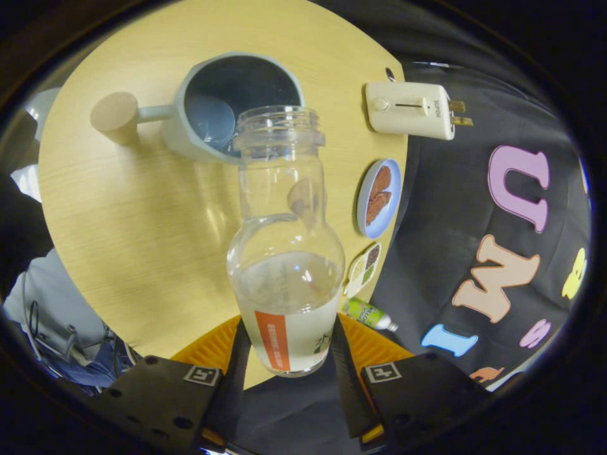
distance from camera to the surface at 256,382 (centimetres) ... 42.1
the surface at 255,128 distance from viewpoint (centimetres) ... 7.5
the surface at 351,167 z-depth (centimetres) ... 36.4
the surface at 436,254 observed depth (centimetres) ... 68.5
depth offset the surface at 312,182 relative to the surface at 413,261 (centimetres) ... -68.0
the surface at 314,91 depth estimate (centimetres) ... 24.7
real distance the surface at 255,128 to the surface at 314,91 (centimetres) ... 25.9
